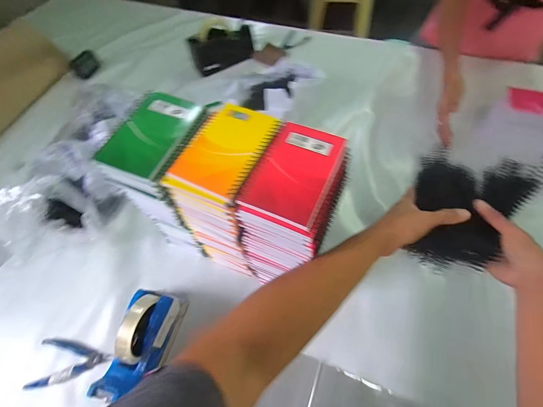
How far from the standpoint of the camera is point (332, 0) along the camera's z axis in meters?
1.59

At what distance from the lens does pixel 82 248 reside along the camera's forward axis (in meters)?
0.53

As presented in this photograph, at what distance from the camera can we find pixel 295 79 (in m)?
0.62

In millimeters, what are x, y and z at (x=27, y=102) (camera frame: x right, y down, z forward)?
(-676, -279, 749)

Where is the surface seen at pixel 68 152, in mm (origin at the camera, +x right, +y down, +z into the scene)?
(-392, -99, 522)

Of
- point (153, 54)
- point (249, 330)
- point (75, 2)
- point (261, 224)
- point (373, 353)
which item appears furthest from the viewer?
point (75, 2)

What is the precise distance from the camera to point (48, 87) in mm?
791

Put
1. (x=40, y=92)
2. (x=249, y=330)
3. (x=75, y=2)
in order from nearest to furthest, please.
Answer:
(x=249, y=330), (x=40, y=92), (x=75, y=2)

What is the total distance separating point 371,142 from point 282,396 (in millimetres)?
574

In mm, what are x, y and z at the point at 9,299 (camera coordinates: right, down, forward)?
(-479, 176, 495)

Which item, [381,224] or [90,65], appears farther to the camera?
[90,65]

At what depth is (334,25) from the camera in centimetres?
166.3

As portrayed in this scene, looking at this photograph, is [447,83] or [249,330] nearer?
[249,330]

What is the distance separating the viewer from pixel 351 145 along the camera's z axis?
680 mm

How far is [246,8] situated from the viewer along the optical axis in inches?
72.93

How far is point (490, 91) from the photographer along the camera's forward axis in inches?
30.51

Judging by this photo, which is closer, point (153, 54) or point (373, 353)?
point (373, 353)

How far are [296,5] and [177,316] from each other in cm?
216.7

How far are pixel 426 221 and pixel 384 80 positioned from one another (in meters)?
0.62

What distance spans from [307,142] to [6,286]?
0.61m

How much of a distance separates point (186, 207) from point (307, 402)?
351 millimetres

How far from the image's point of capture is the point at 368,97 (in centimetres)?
75.5

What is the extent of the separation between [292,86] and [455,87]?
0.35 metres
